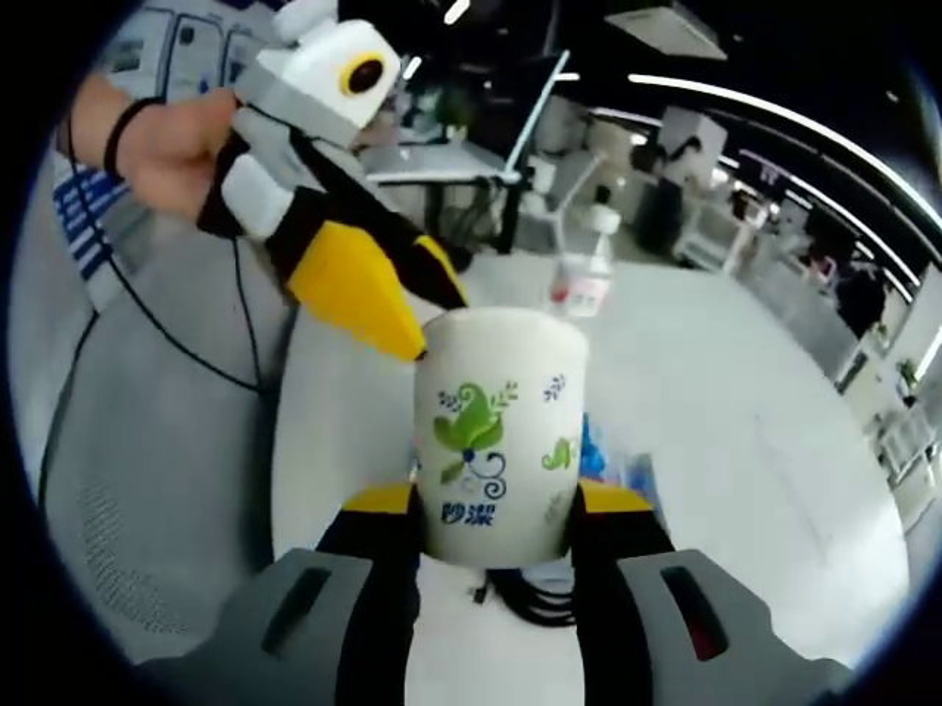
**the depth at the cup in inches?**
Around 3.3 in.

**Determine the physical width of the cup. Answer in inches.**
Around 2.2 in.

